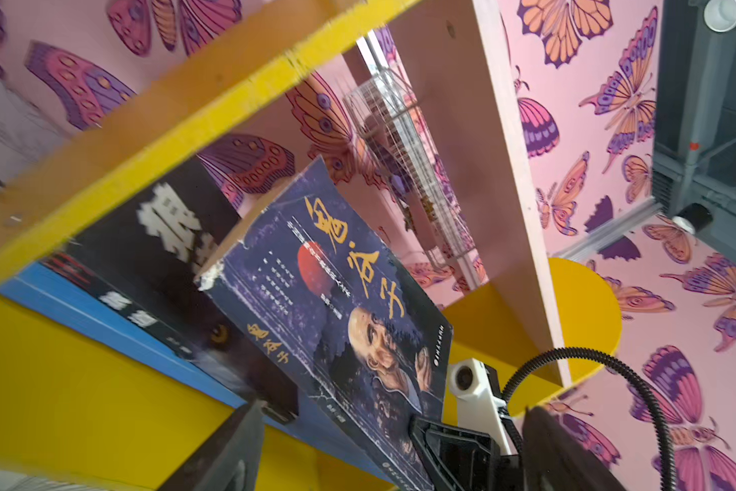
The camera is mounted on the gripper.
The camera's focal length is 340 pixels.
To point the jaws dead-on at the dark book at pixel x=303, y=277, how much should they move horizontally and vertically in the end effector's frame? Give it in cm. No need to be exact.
left 5, down 2
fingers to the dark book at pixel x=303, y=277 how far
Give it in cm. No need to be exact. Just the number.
12
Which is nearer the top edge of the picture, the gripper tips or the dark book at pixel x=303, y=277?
the dark book at pixel x=303, y=277
